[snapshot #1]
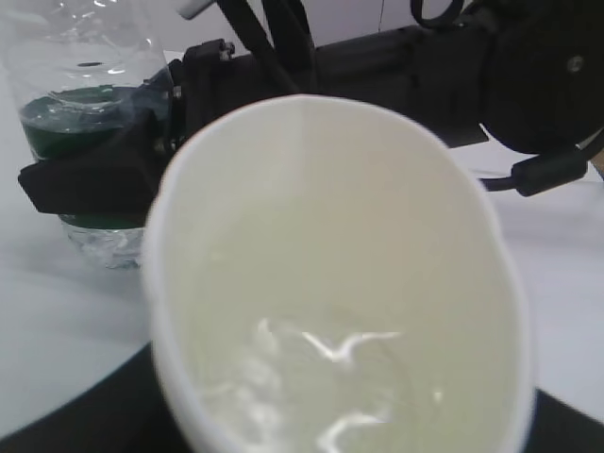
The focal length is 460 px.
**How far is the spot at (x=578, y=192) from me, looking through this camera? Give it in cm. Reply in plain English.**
32.0 cm from the camera.

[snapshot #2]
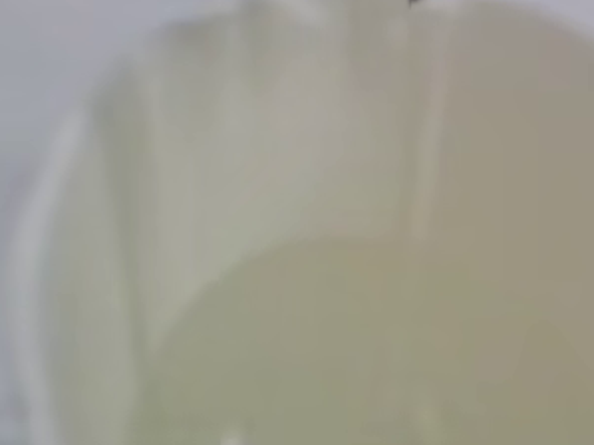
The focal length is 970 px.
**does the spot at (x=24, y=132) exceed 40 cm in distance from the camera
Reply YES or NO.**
NO

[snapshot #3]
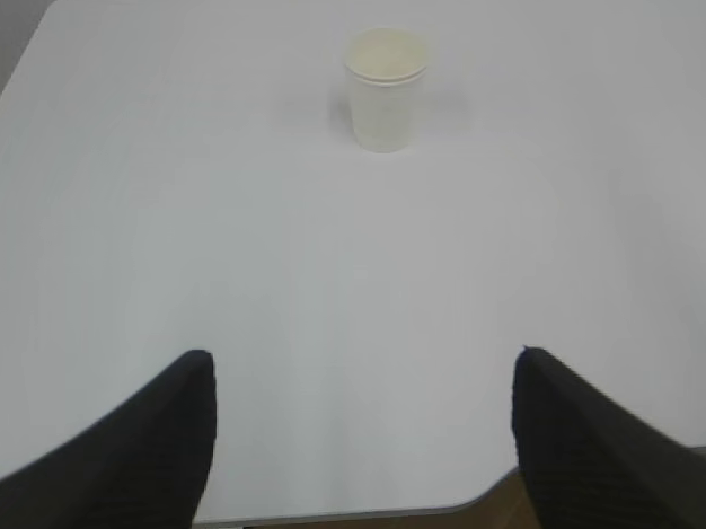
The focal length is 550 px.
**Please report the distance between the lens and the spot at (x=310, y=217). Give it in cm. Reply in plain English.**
Its depth is about 45.2 cm.

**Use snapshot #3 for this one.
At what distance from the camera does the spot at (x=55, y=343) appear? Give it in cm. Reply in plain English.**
It's 38.4 cm away.

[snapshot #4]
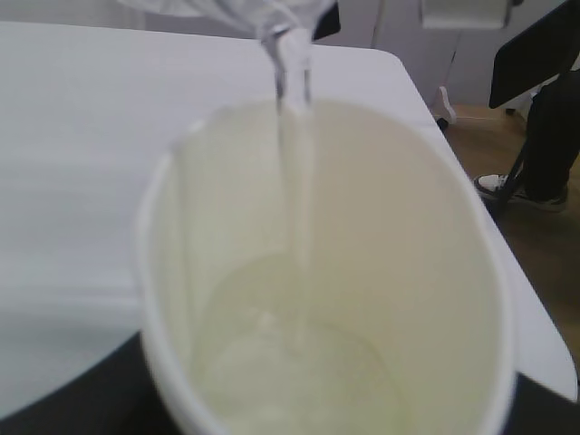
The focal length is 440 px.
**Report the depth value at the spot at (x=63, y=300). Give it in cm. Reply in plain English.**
19.4 cm from the camera.

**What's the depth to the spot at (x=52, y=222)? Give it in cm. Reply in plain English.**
It's 23.2 cm away.

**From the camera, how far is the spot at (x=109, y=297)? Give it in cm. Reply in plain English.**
19.7 cm, roughly.

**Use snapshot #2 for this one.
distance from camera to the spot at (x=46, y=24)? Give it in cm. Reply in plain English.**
Somewhere near 32.6 cm.

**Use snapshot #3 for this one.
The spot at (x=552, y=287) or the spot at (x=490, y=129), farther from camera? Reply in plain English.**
The more distant is the spot at (x=490, y=129).

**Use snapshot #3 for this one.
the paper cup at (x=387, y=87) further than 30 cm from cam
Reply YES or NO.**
YES

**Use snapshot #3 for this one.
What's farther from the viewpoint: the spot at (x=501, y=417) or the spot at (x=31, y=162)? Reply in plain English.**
The spot at (x=31, y=162) is more distant.

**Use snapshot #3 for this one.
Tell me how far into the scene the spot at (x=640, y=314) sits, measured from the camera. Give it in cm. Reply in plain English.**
39.5 cm.

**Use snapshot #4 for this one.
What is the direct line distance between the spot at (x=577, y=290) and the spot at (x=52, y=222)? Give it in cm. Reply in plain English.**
Best guess: 132.3 cm.

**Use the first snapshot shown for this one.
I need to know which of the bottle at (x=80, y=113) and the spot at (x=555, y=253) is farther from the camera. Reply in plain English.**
The spot at (x=555, y=253), it's more distant.

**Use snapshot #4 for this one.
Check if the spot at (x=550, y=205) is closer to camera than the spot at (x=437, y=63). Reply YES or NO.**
YES

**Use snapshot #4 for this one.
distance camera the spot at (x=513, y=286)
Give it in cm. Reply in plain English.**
Close to 22.0 cm.

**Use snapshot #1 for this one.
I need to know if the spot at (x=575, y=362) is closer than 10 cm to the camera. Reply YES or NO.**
NO

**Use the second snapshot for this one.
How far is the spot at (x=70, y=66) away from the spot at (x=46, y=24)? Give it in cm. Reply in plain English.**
~2.8 cm

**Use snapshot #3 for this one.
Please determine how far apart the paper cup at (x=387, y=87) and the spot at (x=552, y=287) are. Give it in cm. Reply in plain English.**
Straight line: 19.8 cm.

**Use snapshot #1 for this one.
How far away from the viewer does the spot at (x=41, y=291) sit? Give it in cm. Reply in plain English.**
The spot at (x=41, y=291) sits about 22.1 cm away.

